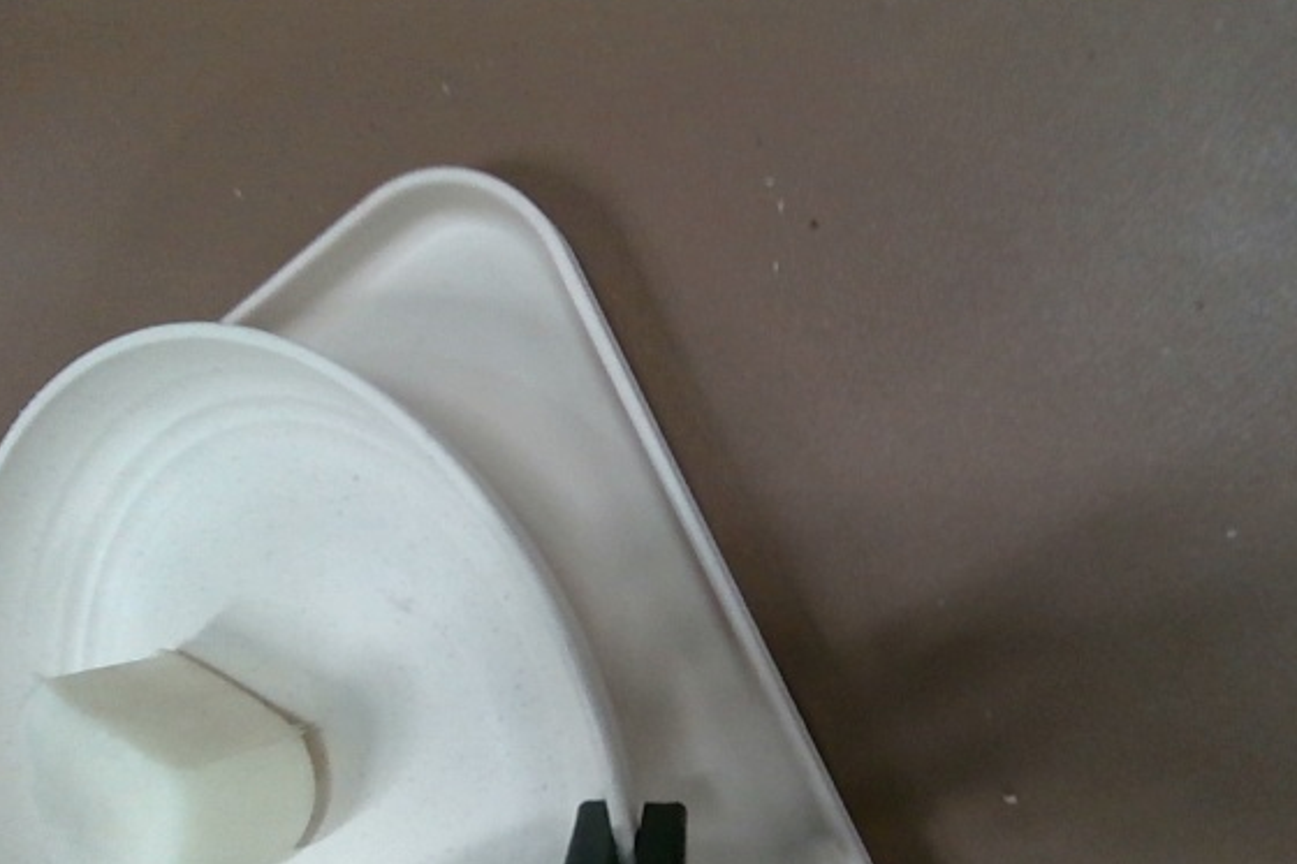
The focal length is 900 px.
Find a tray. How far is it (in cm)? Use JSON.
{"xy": [638, 496], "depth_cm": 18.1}
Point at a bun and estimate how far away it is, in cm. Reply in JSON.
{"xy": [165, 777], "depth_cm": 16.6}
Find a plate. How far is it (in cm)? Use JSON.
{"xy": [406, 545], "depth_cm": 17.2}
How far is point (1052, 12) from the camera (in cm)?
14.6
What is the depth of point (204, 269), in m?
0.222
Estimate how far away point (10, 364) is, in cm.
25.2
